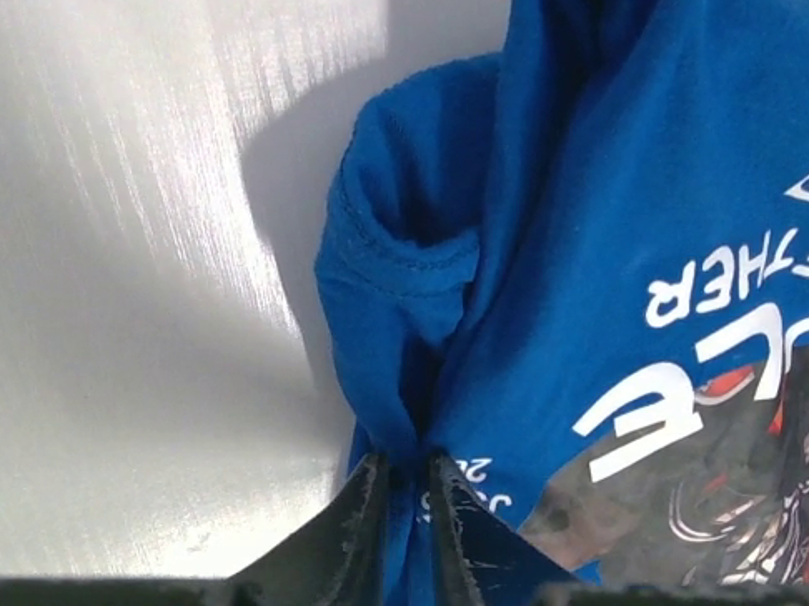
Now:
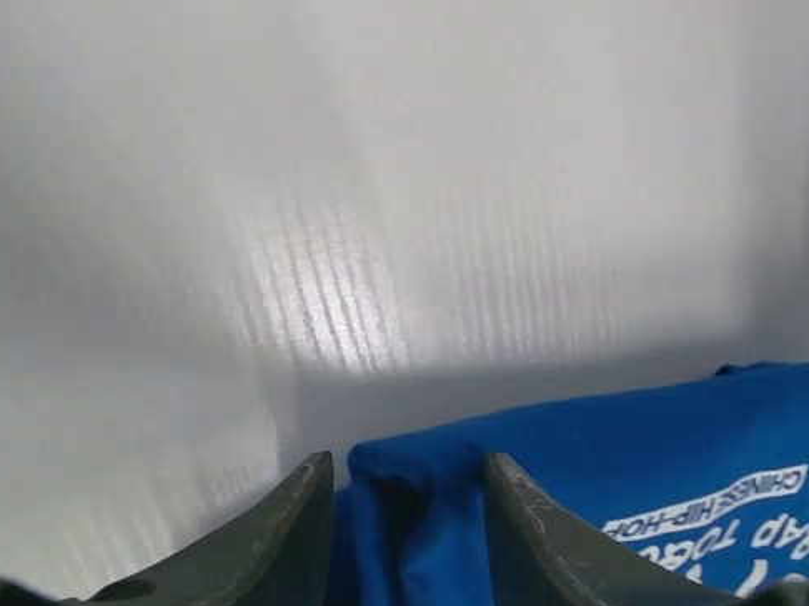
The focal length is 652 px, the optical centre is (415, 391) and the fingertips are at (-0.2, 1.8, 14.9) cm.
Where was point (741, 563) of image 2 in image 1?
out of view
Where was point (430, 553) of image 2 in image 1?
[625, 129]
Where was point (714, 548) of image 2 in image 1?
out of view
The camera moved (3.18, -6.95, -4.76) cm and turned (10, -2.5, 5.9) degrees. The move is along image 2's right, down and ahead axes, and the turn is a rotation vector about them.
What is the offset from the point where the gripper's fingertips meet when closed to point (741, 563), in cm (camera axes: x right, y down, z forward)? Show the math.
Same point in image 1: out of view, so can't triangulate
Depth by eye ~ 22.7 cm
Right of the camera ~ 11.5 cm
Down from the camera ~ 6.0 cm
Offset = (right, down, depth) - fingertips = (11.5, 6.0, 22.7) - (-0.2, 1.8, 14.9) = (11.7, 4.2, 7.8) cm
If I closed now, would that point be between the fingertips? no
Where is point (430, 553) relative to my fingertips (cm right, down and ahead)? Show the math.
Same point in image 1: (625, 129)
Lens distortion: small
Corrected for the turn = (625, 129) rotated by (-10, 2.5, -5.9) degrees = (623, 231)
Parallax in y = 231 - 553 = -322 px
Pixels from centre = 231 - 391 = -160 px
Depth = (focal length * move down - pixels from centre * move ahead) / parallax = (652 * (-6.95) - (-160) * (-4.76)) / (-322) = (-4531.4 - 761.6) / (-322) = -5293 / (-322) = 16.4 cm
Right of the camera = (x - centre x) * depth / focal length = (430 - 415) * 16.4 / 652 = 0.4 cm
Down from the camera = (y - centre y) * depth / focal length = (553 - 391) * 16.4 / 652 = 4.1 cm
Offset = (right, down, depth) - fingertips = (0.4, 4.1, 16.4) - (-0.2, 1.8, 14.9) = (0.6, 2.3, 1.5) cm
If I closed now, would that point be between the fingertips? no
